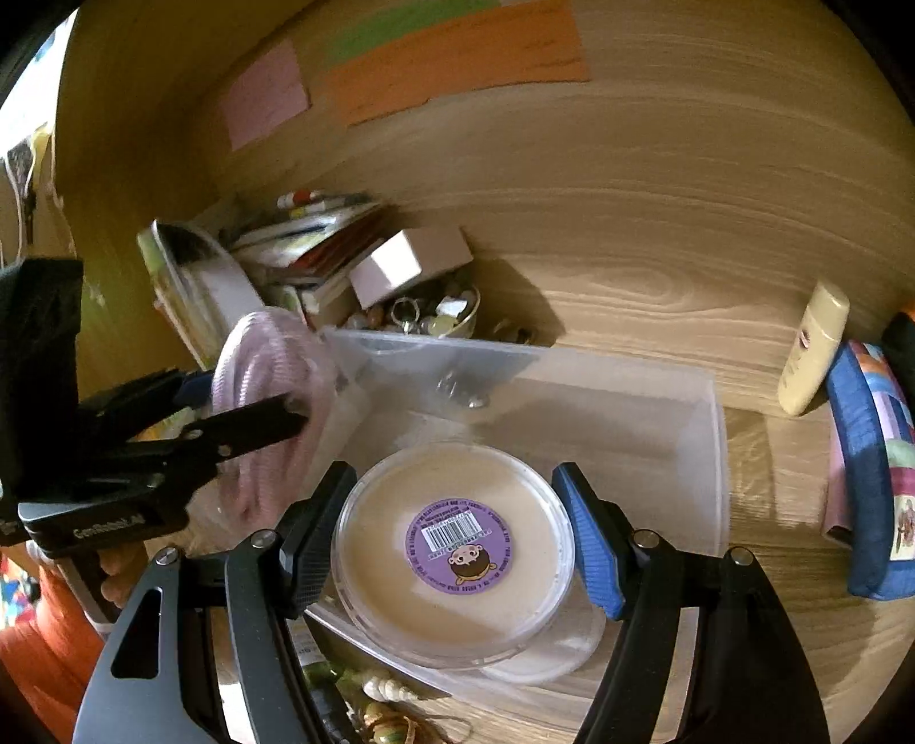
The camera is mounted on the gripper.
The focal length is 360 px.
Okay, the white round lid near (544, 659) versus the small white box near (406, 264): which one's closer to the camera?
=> The white round lid.
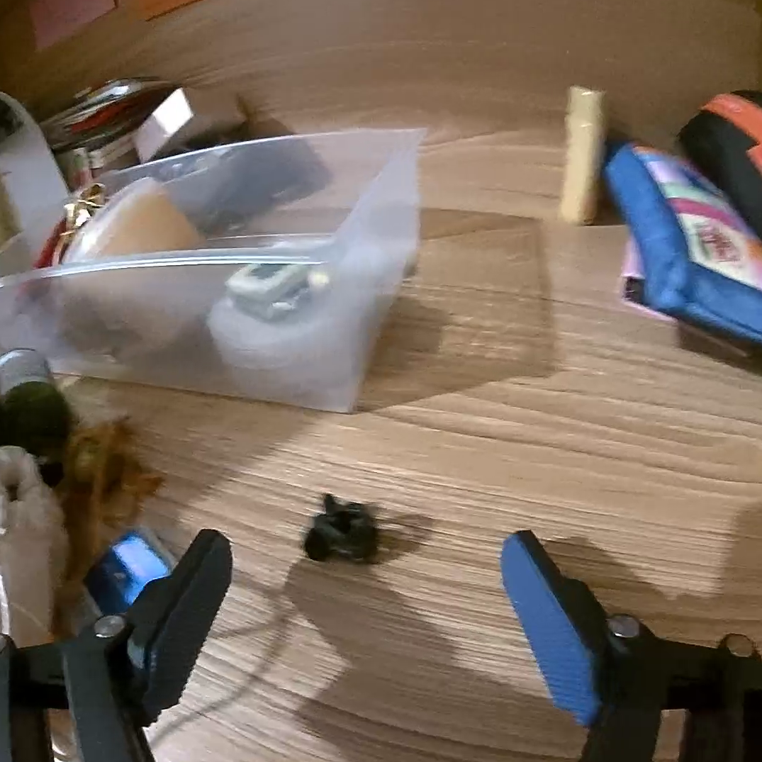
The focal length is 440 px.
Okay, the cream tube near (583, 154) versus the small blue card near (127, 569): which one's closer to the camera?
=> The small blue card.
